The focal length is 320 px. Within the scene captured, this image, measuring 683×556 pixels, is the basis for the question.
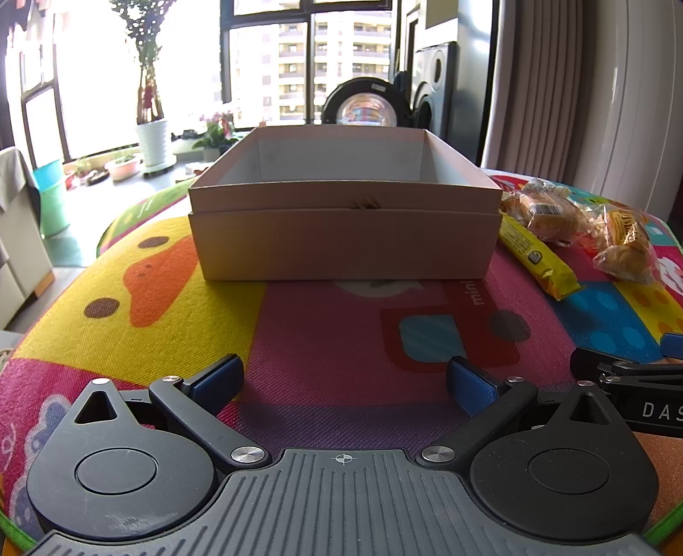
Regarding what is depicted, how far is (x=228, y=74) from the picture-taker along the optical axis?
2.084 m

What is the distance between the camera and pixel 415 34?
1641 millimetres

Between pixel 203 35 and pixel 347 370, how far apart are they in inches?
112.33

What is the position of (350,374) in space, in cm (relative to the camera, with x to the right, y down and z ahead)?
(0.4, 4.7, 15.4)

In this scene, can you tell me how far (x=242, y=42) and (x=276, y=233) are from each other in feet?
8.720

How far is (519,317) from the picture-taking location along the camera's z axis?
0.187 m

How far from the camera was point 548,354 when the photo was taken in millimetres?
160

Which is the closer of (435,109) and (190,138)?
(435,109)

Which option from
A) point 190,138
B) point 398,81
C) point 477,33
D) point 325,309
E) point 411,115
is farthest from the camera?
point 190,138

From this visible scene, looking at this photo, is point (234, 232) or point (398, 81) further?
point (398, 81)

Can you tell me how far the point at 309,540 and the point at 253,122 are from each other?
281.7 cm

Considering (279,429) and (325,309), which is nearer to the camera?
(279,429)

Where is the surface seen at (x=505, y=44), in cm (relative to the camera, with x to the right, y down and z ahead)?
(42.0, -60.3, 58.9)

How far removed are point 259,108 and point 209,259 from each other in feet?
8.537

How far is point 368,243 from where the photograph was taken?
0.655ft

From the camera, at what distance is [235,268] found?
21.0 cm

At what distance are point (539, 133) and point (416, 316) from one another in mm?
848

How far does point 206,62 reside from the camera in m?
2.018

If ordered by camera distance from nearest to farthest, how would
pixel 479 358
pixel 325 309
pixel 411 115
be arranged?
1. pixel 479 358
2. pixel 325 309
3. pixel 411 115

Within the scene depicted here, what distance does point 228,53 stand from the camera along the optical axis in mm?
1988

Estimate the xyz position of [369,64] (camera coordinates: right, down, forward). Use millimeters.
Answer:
(215, -1642, 2098)

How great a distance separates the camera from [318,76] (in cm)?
216.4

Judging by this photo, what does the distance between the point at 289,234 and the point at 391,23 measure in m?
2.536
